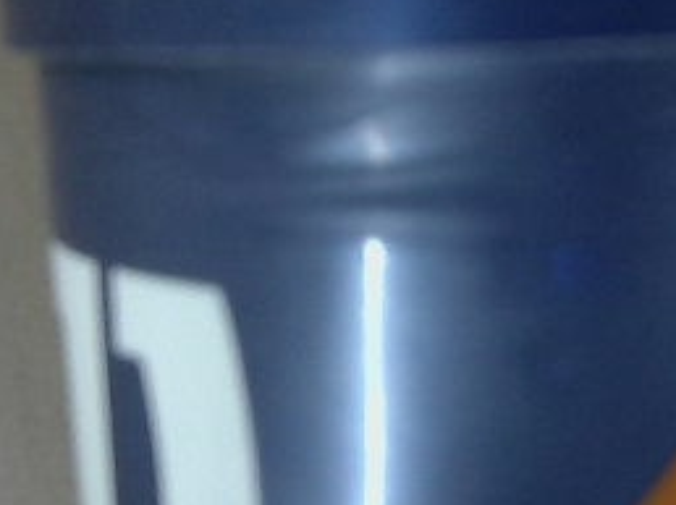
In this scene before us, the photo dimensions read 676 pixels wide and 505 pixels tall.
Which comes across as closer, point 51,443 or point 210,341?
point 210,341

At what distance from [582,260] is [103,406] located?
0.033m

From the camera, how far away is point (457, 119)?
0.209 feet

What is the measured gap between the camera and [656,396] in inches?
2.59

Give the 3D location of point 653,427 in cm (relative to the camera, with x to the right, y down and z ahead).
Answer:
(1.7, 1.0, 6.6)

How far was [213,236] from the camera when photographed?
6.9 cm

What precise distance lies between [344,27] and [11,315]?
3.54 inches

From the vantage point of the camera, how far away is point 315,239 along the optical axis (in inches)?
2.61

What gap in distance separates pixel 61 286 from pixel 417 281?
85mm

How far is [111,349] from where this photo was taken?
0.077 metres

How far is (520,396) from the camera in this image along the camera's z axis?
66mm

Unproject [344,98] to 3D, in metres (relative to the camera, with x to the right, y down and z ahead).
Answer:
(0.000, -0.008, 0.065)

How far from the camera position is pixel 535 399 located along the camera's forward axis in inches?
2.59

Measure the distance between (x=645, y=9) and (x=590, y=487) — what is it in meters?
0.026

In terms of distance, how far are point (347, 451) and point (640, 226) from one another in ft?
0.067

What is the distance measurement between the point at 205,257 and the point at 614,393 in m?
0.024

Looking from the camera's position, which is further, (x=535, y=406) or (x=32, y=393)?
(x=32, y=393)

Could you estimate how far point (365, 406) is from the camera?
6.7cm

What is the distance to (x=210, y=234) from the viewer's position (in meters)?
0.069

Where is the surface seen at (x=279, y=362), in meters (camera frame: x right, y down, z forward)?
(-0.003, 0.006, 0.068)

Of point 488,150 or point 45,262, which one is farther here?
point 45,262
